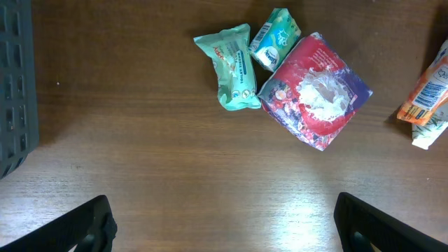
Relative to the jaws, the side-to-side position of the grey basket at [19, 127] is 10.2 inches left.
The Euclidean distance from the gripper fingertips to the green wipes pack at [225, 45] is 10.3 inches.
Depth-wise, along the approach, the grey basket at [19, 127] lies in front of the fingers by 7.2 inches.
